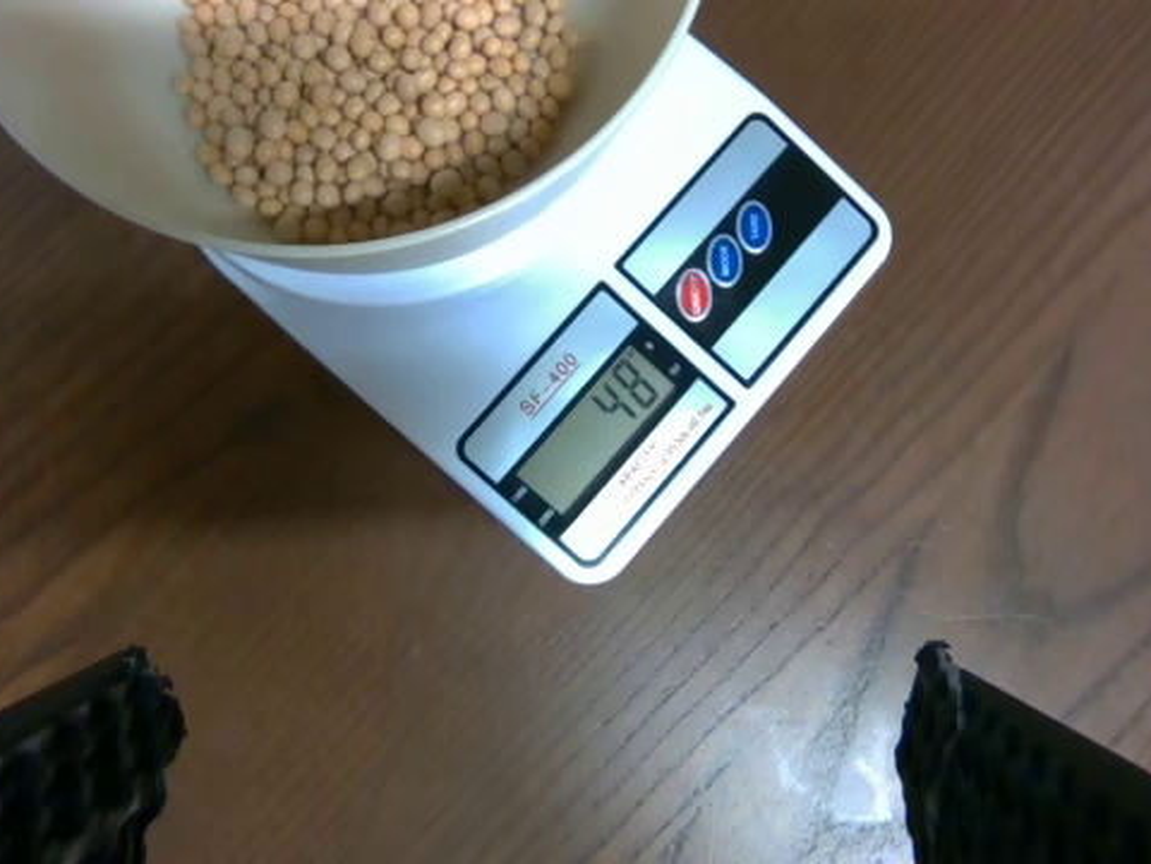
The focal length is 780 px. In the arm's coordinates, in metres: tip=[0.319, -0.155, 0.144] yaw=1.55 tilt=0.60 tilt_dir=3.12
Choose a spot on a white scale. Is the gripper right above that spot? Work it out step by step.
White scale: pixel (574, 382)
Going straight down, the gripper lands at: (543, 607)
Gap right in the image ≈ 0.009 m
Gap up in the image ≈ 0.068 m
Image right, in the arm's axes = (cos(yaw), sin(yaw)) = (cos(1.55), sin(1.55)) = (0.021, 1.000)
Image up, in the arm's axes = (-sin(yaw), cos(yaw)) = (-1.000, 0.021)
Move = gap right · image right + gap up · image up = 0.009 · (0.021, 1.000) + 0.068 · (-1.000, 0.021) = (-0.068, 0.010) m
Target = tip + move = (0.319, -0.155) + (-0.068, 0.010) = (0.251, -0.145) m
Length of the move = √((-0.068)² + 0.010²) = 0.069 m
Lined up (within 0.02 m)? 0.069 ≥ 0.02, so no
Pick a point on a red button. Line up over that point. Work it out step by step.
Red button: pixel (691, 284)
Going straight down, the gripper lands at: (543, 607)
Gap right in the image ≈ 0.045 m
Gap up in the image ≈ 0.099 m
Image right, in the arm's axes = (cos(yaw), sin(yaw)) = (cos(1.55), sin(1.55)) = (0.021, 1.000)
Image up, in the arm's axes = (-sin(yaw), cos(yaw)) = (-1.000, 0.021)
Move = gap right · image right + gap up · image up = 0.045 · (0.021, 1.000) + 0.099 · (-1.000, 0.021) = (-0.098, 0.047) m
Target = tip + move = (0.319, -0.155) + (-0.098, 0.047) = (0.221, -0.108) m
Length of the move = √((-0.098)² + 0.047²) = 0.109 m
Lined up before moving (within 0.02 m)? 0.109 ≥ 0.02, so no
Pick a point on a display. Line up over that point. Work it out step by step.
Display: pixel (631, 387)
Going straight down, the gripper lands at: (543, 607)
Gap right in the image ≈ 0.027 m
Gap up in the image ≈ 0.067 m
Image right, in the arm's axes = (cos(yaw), sin(yaw)) = (cos(1.55), sin(1.55)) = (0.021, 1.000)
Image up, in the arm's axes = (-sin(yaw), cos(yaw)) = (-1.000, 0.021)
Move = gap right · image right + gap up · image up = 0.027 · (0.021, 1.000) + 0.067 · (-1.000, 0.021) = (-0.066, 0.028) m
Target = tip + move = (0.319, -0.155) + (-0.066, 0.028) = (0.253, -0.127) m
Length of the move = √((-0.066)² + 0.028²) = 0.072 m
Lined up before moving (within 0.02 m)? 0.072 ≥ 0.02, so no
